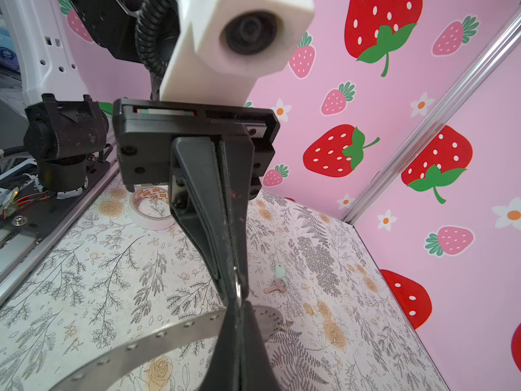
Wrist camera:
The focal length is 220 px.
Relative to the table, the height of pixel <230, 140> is two hundred seventy-two millimetres.
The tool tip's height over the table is two hundred thirty-one millimetres.
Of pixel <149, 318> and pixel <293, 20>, pixel <293, 20> is higher.
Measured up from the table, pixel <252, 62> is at three hundred eleven millimetres.
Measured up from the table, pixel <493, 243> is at two hundred twenty-one millimetres.
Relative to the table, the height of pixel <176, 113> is two hundred seventy-one millimetres.
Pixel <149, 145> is two hundred fifty-seven millimetres above the table.
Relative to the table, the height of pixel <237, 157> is two hundred sixty-eight millimetres.
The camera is three hundred seventeen millimetres above the table.
